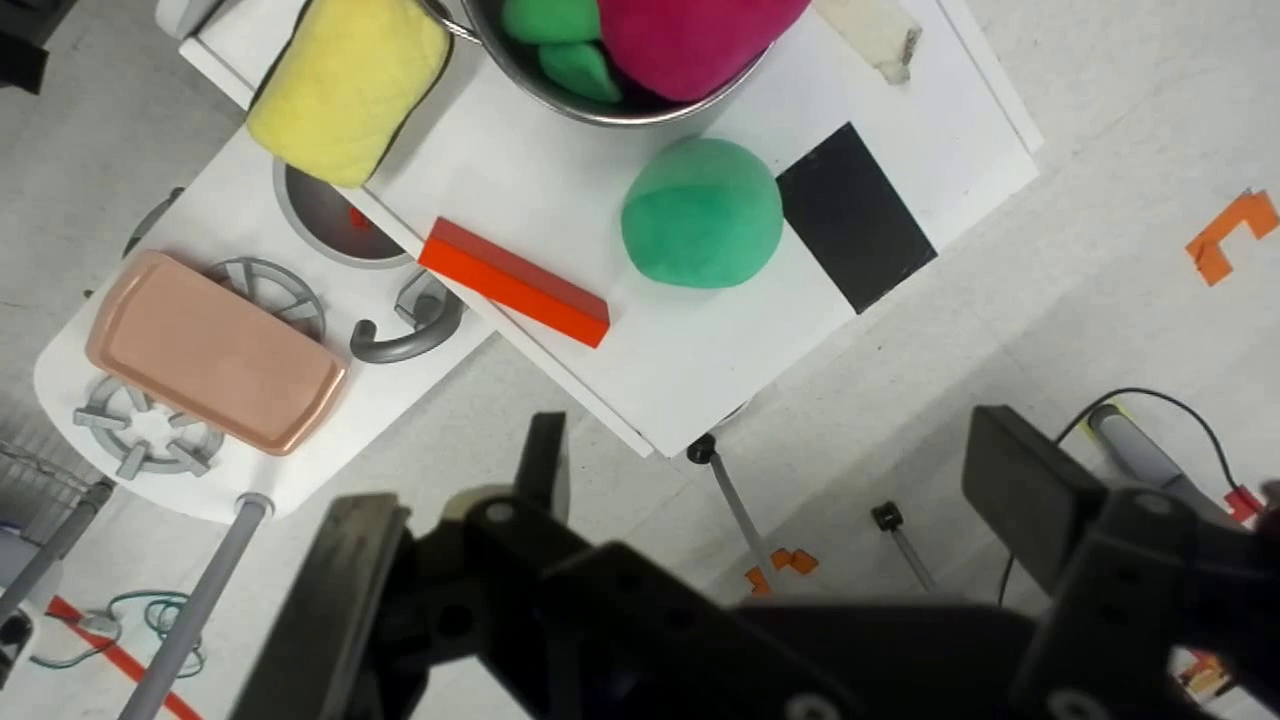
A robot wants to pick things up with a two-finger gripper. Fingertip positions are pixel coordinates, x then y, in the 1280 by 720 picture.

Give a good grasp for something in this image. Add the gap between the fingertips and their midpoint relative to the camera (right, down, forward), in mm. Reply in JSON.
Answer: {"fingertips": [[496, 321], [553, 233]], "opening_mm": 53, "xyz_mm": [-54, -39, 348]}

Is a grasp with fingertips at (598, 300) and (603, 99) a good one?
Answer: No

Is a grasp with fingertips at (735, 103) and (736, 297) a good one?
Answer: Yes

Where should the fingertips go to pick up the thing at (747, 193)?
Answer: [[603, 254], [791, 163]]

